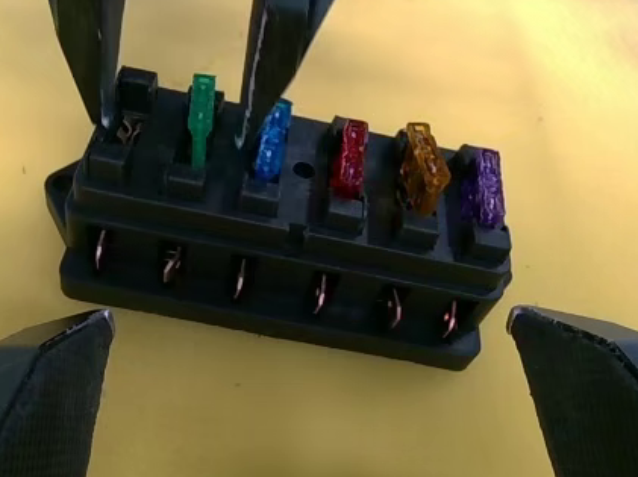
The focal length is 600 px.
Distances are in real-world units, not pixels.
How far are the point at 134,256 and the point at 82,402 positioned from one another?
4.5 centimetres

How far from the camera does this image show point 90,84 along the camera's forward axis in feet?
0.37

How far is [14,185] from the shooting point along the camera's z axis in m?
0.14

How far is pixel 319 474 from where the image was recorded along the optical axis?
11.4 centimetres

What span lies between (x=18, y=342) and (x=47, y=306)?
0.05 m

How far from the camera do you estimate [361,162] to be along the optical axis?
0.12 m

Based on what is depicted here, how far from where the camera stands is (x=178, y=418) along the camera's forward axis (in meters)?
0.11

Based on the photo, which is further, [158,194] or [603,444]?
[158,194]

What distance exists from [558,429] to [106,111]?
0.328 feet

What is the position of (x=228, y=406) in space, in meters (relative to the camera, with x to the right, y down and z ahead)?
(-0.018, 0.034, 0.119)

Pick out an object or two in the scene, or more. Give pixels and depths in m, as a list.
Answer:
- green fuse (203, 118): 0.118 m

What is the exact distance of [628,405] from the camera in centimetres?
7.5

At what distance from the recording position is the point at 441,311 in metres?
0.13

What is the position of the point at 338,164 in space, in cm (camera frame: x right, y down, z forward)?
(0.4, -1.5, 12.3)

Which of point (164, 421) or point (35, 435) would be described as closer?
point (35, 435)

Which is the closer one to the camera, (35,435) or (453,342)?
(35,435)

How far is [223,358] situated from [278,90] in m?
0.06

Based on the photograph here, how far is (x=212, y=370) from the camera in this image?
4.85 inches
